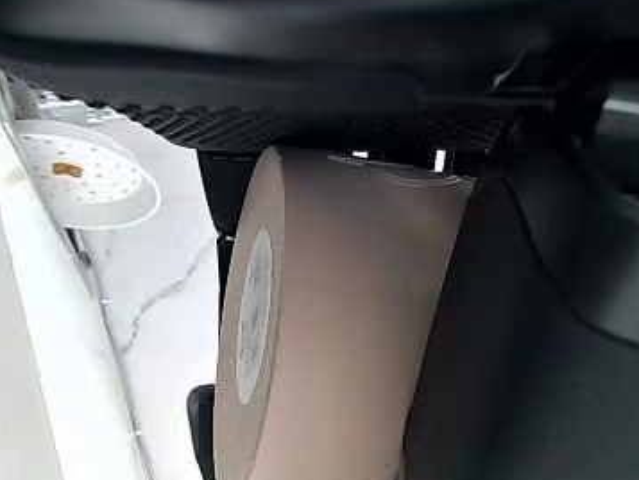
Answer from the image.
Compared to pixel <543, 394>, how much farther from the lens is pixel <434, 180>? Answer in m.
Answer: My estimate is 0.030 metres.
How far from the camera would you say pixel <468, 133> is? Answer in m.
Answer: 0.086 metres from the camera.
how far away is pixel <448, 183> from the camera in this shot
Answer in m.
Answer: I'd estimate 0.090 metres.
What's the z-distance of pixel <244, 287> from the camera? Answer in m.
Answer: 0.107 metres from the camera.
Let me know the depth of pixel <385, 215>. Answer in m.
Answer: 0.088 metres, roughly.
